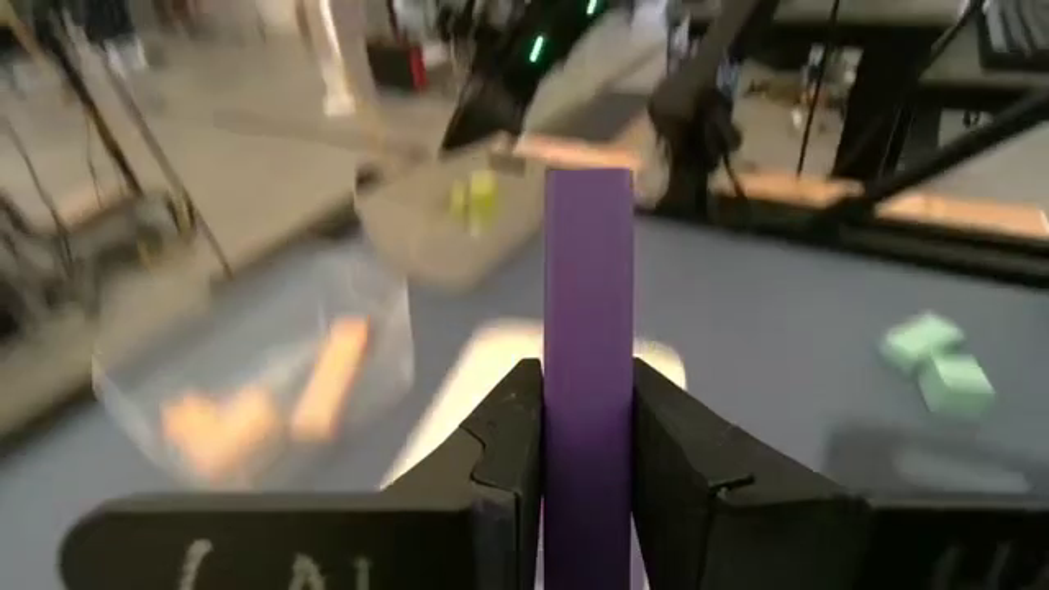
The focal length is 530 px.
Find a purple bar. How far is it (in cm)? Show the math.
Location: (587, 361)
Edge pixels: (544, 379), (631, 379)
Size in pixels = 631 - 544 = 87 px
True size ~ 1.4 cm
Depth = focal length * true size / size in pixels = 530 * 1.4 / 87 = 8.5 cm
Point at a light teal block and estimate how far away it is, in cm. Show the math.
Location: (926, 335)
Edge pixels: (908, 320), (931, 356)
Size in pixels = sqrt((931 - 908)**2 + (356 - 320)**2) = 43 px
True size ~ 3.6 cm
Depth = focal length * true size / size in pixels = 530 * 3.6 / 43 = 44.4 cm
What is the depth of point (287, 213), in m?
2.567
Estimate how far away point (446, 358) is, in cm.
46.9
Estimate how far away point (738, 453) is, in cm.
6.6
